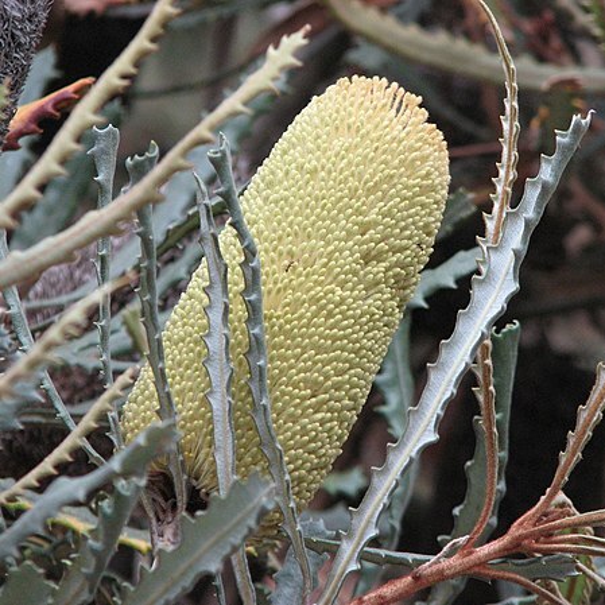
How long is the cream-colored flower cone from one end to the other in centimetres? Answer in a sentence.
Physically, the cream-colored flower cone is about 14.1 cm in length.

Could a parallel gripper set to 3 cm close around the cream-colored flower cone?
no

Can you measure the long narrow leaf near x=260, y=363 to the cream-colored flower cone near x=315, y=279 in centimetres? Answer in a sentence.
Measured in 3D, the distance from the long narrow leaf near x=260, y=363 to the cream-colored flower cone near x=315, y=279 is 3.8 cm.

